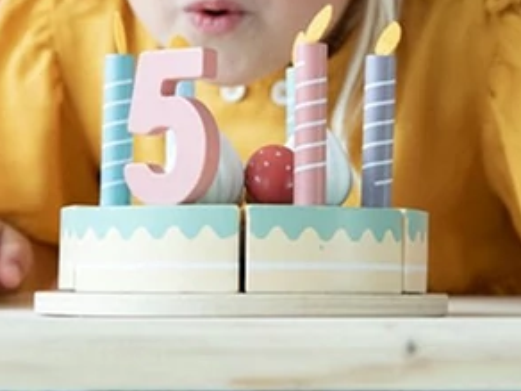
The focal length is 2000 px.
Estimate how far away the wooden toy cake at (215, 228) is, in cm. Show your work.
Edge pixels: (33, 303), (448, 303)
True size ≈ 19.0 cm
Size in pixels = 448 - 33 = 415 px
Distance from the camera = focal length · true size / size in pixels = 2000 · 19.0 / 415 = 91.6 cm
